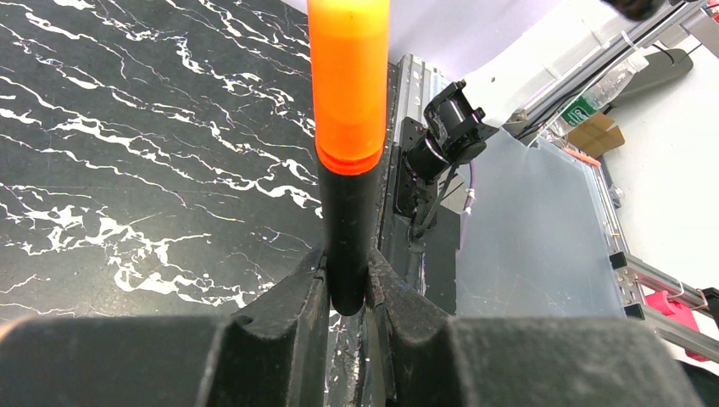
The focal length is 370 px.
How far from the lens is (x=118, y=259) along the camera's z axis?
32.2 cm

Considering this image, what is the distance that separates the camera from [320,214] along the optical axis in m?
0.45

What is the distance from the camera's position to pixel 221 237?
1.231 ft

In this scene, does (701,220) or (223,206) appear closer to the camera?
(223,206)

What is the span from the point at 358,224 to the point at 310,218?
34.6 cm

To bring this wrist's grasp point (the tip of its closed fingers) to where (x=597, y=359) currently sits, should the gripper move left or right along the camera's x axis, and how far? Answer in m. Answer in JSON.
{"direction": "right", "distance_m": 0.024}

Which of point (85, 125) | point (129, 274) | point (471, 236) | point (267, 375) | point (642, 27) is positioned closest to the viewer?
point (267, 375)

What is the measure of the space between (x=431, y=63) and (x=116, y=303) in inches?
26.52

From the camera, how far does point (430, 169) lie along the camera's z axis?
0.53m

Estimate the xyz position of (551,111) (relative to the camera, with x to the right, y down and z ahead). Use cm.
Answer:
(40.8, -19.6, 74.7)

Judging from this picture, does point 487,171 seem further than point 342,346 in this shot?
Yes

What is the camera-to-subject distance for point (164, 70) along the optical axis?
44.4 centimetres

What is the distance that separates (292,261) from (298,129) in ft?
0.63

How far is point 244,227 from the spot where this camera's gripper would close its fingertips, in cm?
26.9

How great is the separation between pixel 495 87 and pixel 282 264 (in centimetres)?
31.7

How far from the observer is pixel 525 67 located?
1.326 feet

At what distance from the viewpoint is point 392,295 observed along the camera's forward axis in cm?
9.1

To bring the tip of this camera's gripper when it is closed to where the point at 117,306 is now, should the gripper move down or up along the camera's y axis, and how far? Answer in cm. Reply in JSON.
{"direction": "down", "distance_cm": 6.6}

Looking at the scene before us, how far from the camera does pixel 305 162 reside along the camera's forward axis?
478 mm

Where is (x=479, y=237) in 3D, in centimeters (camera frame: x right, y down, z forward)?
(19.4, 4.7, 56.3)

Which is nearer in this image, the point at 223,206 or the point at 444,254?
the point at 223,206

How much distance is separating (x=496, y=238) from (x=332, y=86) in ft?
1.87

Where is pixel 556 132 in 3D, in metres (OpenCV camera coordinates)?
(0.470, -0.171, 0.839)

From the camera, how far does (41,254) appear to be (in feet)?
0.97

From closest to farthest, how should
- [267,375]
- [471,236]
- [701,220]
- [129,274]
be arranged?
1. [267,375]
2. [129,274]
3. [471,236]
4. [701,220]

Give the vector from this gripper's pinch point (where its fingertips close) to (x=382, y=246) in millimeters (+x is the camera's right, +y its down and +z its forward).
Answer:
(41, 33, 323)

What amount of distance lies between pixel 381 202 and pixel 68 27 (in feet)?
1.41
